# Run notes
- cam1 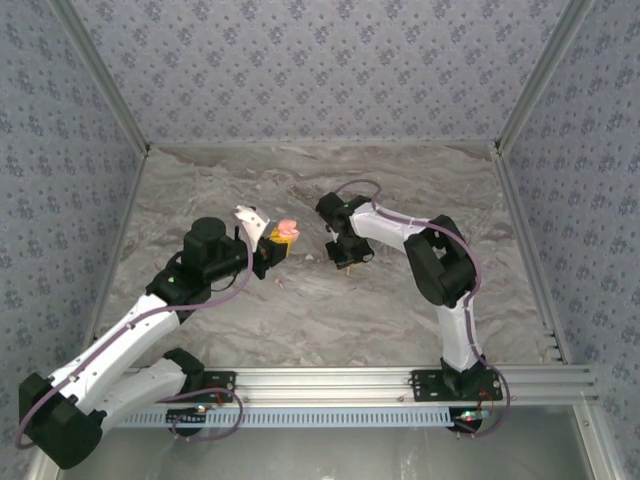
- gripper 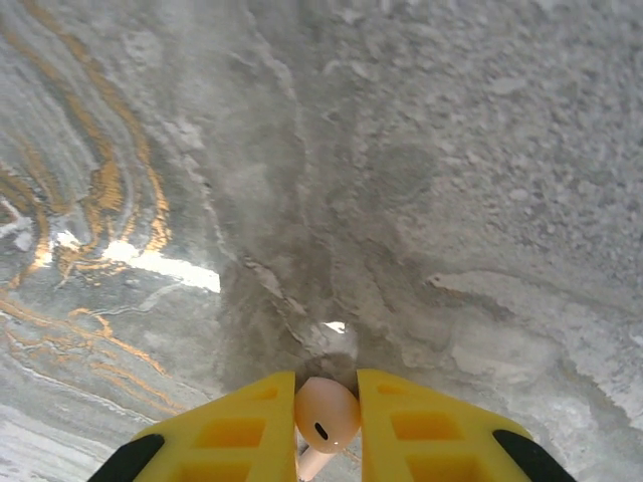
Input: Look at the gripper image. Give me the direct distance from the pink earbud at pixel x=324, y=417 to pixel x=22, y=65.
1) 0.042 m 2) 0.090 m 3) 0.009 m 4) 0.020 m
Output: 2
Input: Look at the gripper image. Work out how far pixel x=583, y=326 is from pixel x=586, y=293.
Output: 0.009 m
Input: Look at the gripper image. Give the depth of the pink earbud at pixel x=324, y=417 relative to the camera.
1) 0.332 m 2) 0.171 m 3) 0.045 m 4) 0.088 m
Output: 4
